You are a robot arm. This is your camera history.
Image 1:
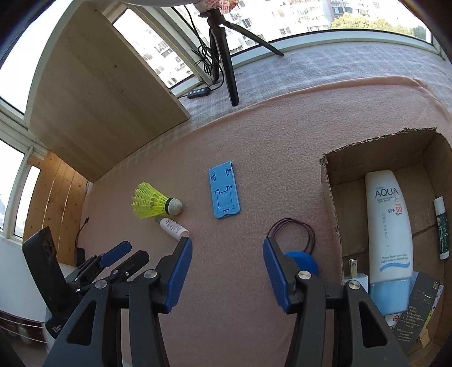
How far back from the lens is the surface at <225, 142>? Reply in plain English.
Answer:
The depth is 10.7 inches.
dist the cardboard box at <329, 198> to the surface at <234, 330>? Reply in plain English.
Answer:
Best guess: 7.3 inches.
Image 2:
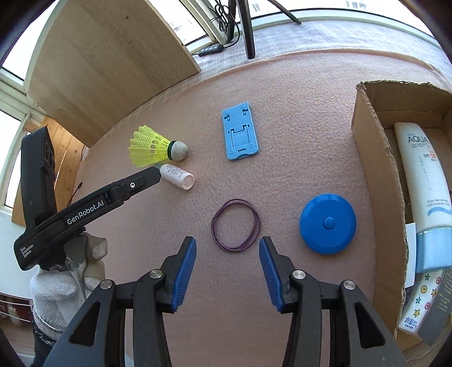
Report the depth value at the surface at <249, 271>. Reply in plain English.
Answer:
6.0 inches or so.
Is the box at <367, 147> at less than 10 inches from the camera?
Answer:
Yes.
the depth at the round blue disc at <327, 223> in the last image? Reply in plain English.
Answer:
Close to 4.8 inches.
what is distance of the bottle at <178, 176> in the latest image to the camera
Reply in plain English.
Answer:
Around 7.8 inches.
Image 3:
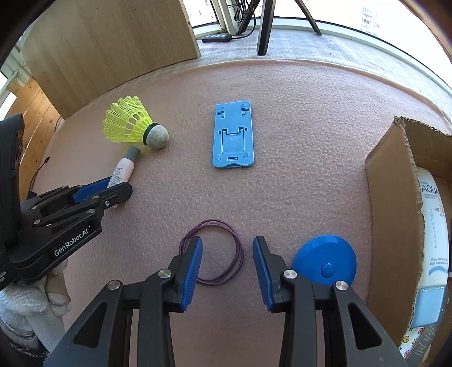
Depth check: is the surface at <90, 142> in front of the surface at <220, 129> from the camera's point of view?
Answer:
No.
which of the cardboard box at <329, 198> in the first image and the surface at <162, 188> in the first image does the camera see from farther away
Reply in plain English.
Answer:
The surface at <162, 188> in the first image is further.
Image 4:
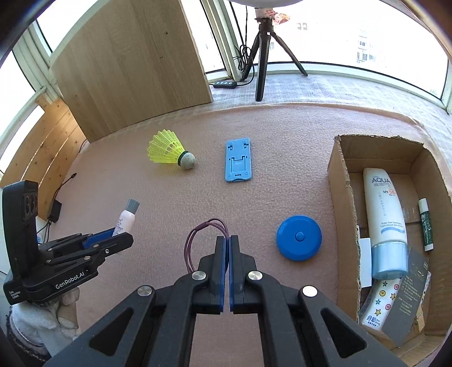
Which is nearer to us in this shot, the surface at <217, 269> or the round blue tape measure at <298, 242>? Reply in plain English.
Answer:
The surface at <217, 269> is closest.
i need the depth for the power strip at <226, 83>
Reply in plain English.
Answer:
About 15.4 inches from the camera.
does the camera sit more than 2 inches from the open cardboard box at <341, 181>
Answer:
Yes.
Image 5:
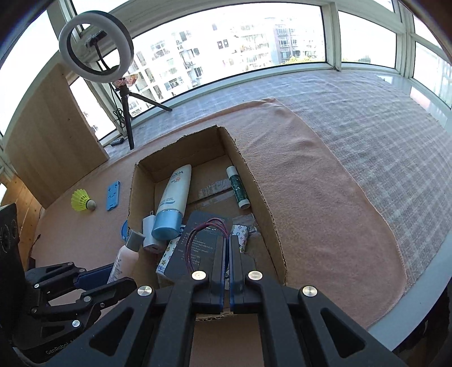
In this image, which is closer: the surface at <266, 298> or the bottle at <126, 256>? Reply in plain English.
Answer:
Closer: the surface at <266, 298>
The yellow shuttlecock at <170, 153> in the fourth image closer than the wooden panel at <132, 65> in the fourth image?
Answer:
Yes.
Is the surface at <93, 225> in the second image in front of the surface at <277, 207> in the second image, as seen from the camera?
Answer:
No.
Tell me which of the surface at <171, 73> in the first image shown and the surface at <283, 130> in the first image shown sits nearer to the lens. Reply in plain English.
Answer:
The surface at <283, 130> in the first image shown, by the look of it.
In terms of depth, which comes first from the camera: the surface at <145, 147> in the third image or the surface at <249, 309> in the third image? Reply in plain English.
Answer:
The surface at <249, 309> in the third image is closer.
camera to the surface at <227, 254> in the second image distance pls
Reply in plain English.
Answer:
Maybe 6.6 inches.
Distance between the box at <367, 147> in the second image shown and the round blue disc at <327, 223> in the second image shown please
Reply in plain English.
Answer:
~2.8 inches
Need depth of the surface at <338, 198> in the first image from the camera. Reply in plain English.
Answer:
I'd estimate 6.4 inches.
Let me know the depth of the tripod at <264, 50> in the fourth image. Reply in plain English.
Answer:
I'd estimate 10.1 inches.
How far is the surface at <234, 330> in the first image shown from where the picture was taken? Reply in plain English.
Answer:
Around 6.6 inches.
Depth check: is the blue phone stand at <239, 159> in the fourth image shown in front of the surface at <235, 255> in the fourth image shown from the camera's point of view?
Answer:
No.
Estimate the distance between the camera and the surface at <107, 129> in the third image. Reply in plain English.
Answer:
I'd say 5.8 inches.
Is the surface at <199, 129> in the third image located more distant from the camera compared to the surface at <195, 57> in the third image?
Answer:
No.
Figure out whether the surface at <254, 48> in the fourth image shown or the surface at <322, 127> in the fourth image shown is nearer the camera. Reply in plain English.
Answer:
The surface at <322, 127> in the fourth image shown, it seems.
